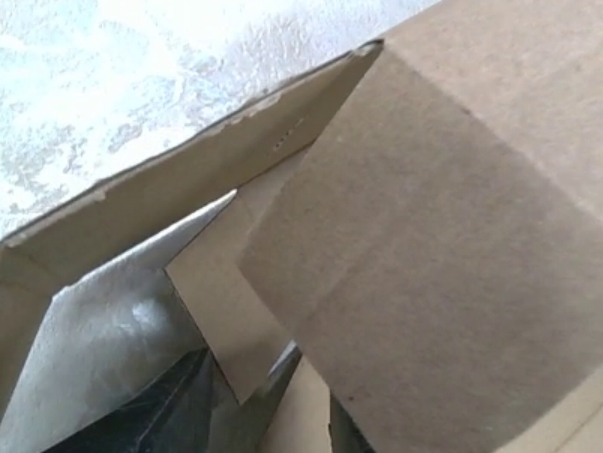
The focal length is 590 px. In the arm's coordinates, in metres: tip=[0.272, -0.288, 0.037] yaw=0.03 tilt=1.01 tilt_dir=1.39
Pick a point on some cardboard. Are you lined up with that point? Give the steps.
Cardboard: at (548, 158)
Where the gripper would land if lowered straight down: (269, 368)
Offset right in the image ≈ 0.008 m
Offset up in the image ≈ 0.026 m
Image right, in the arm's axes = (cos(yaw), sin(yaw)) = (cos(0.03), sin(0.03)) = (1.000, 0.030)
Image up, in the arm's axes = (-sin(yaw), cos(yaw)) = (-0.030, 1.000)
Move = offset right * image right + offset up * image up = 0.008 * (1.000, 0.030) + 0.026 * (-0.030, 1.000) = (0.007, 0.026) m
Goal = tip + move = (0.272, -0.288) + (0.007, 0.026) = (0.279, -0.262) m
Length of the move = sqrt(0.007^2 + 0.026^2) = 0.027 m
Lined up (within 0.02 m)? 0.027 >= 0.02, so no
